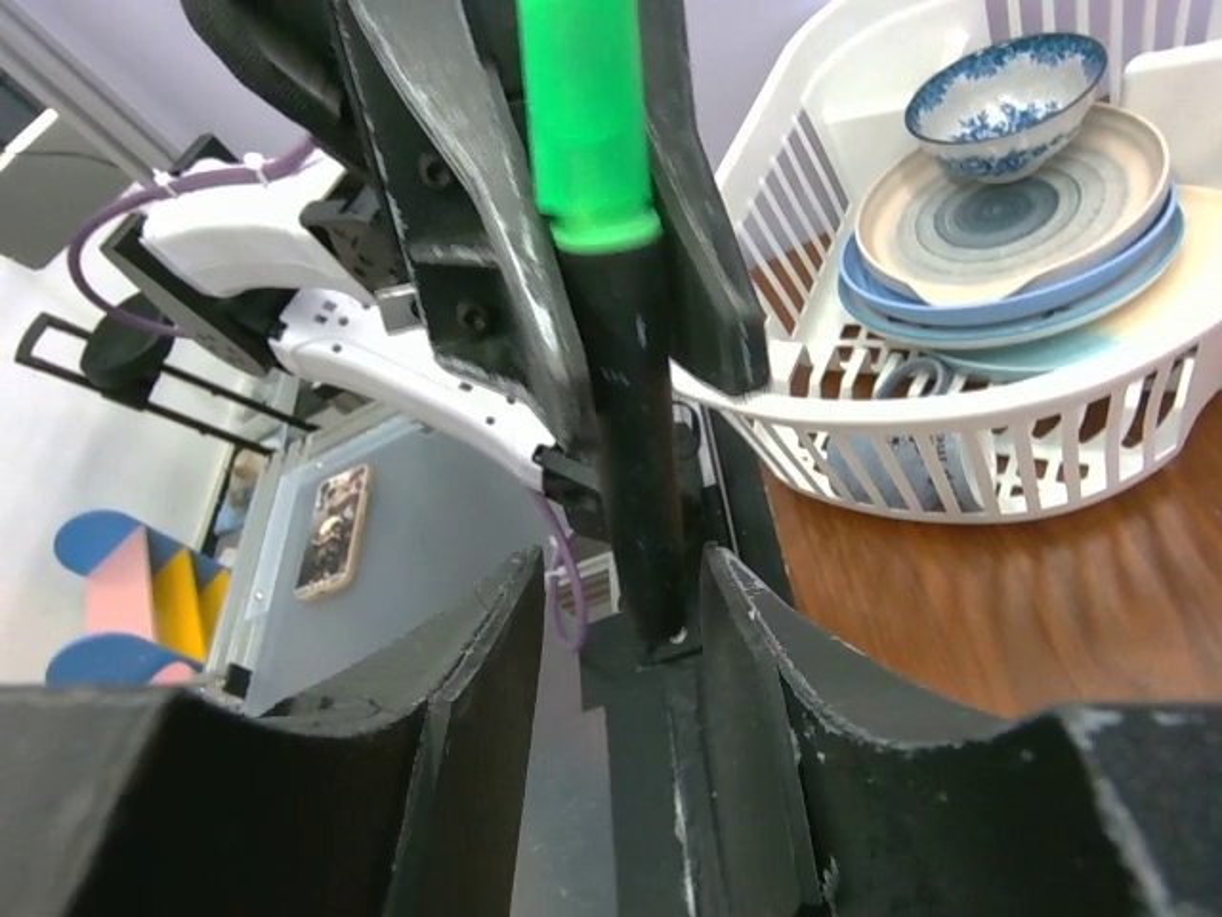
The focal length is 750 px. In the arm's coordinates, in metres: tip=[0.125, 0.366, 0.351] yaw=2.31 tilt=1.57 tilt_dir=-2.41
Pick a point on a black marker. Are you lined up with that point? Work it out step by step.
Black marker: pixel (642, 447)
Spot straight below the gripper: (948, 877)
Error right in the image: about 0.023 m (measured parallel to the ground, though from here the point appears left of the landing spot)
Error up in the image: about -0.006 m (measured parallel to the ground, though from here the point appears above the landing spot)
Image right, in the arm's axes = (cos(yaw), sin(yaw)) = (cos(2.31), sin(2.31)) = (-0.674, 0.739)
Image up, in the arm's axes = (-sin(yaw), cos(yaw)) = (-0.739, -0.674)
Move = error right * image right + error up * image up = 0.023 * (-0.674, 0.739) + (-0.006) * (-0.739, -0.674) = (-0.011, 0.021) m
Goal = tip + move = (0.125, 0.366) + (-0.011, 0.021) = (0.114, 0.387) m
Distance to move = sqrt((-0.011)^2 + 0.021^2) = 0.024 m
Lined up (within 0.02 m)? 0.024 >= 0.02, so no
